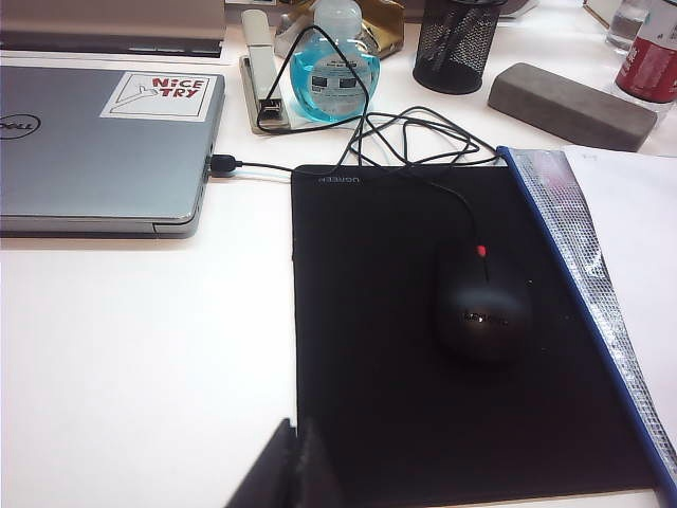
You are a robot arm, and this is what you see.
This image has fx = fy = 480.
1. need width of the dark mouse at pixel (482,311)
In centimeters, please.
5.9
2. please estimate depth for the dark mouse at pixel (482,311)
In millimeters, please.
296
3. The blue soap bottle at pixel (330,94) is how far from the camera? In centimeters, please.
47.0
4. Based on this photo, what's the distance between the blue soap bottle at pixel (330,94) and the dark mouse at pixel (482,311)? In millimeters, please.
276
